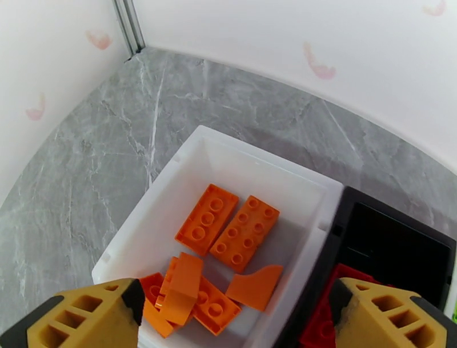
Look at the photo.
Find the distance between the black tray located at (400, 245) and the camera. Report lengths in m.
About 0.150 m.
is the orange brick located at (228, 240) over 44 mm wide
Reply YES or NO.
NO.
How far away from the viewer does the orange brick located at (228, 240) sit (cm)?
It's 19.8 cm away.
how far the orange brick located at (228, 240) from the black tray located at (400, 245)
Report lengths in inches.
I get 5.7 in.
